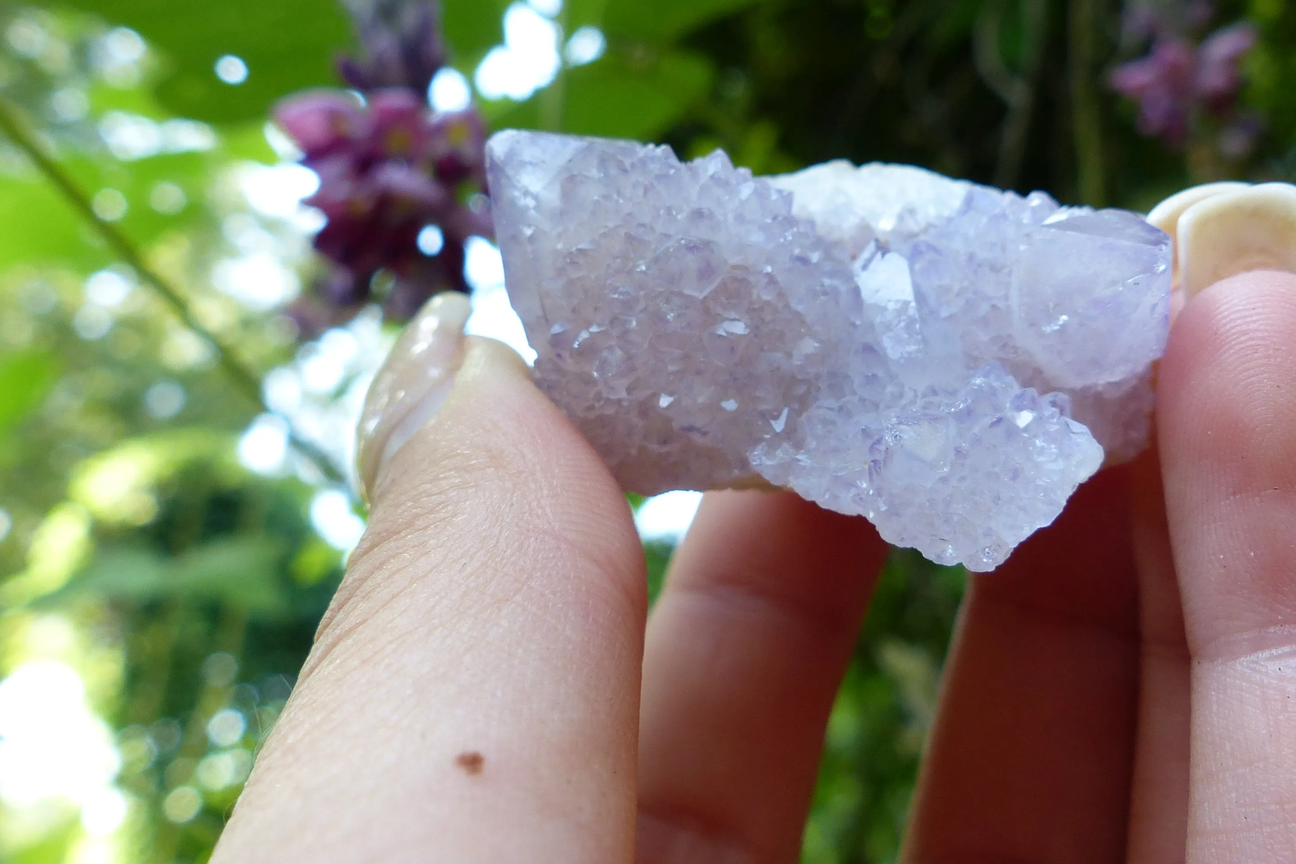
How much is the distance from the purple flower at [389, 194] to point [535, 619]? 99 mm.
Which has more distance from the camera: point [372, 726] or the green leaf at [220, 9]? The green leaf at [220, 9].
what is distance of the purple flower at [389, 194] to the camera 237 mm.
